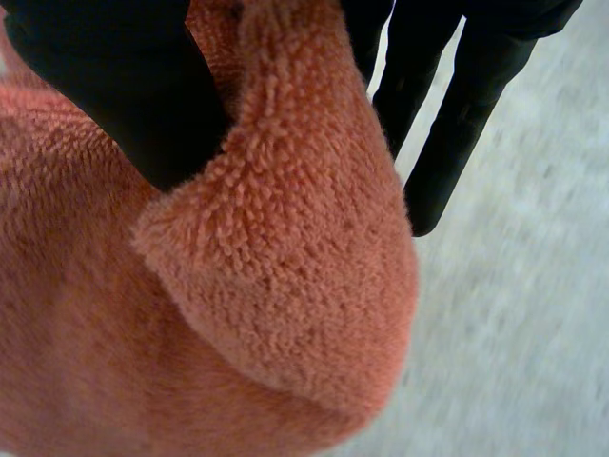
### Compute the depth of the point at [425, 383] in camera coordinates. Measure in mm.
That's 475 mm.

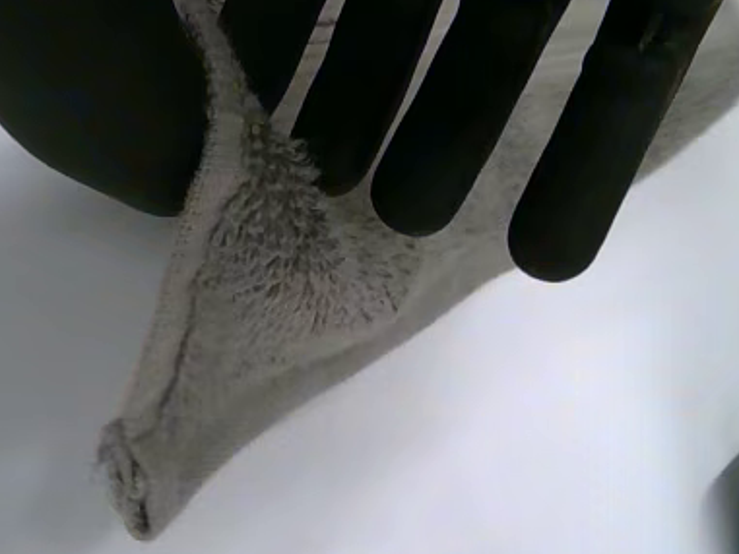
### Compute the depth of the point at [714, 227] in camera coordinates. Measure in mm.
That's 387 mm.

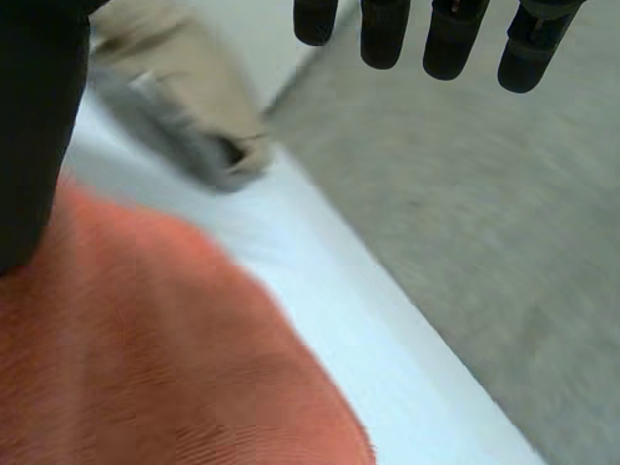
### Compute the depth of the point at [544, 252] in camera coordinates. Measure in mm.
That's 637 mm.

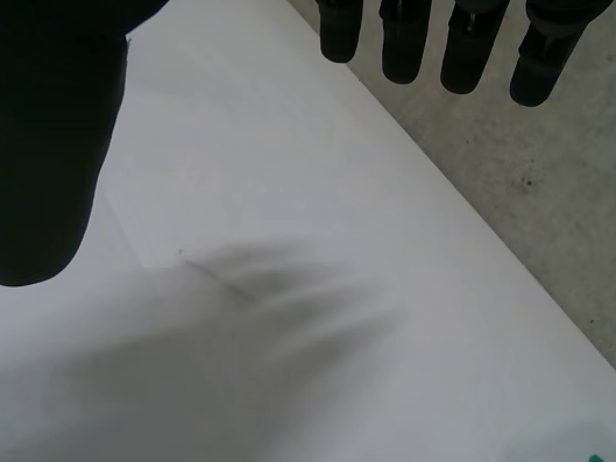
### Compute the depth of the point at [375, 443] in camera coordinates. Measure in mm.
That's 218 mm.

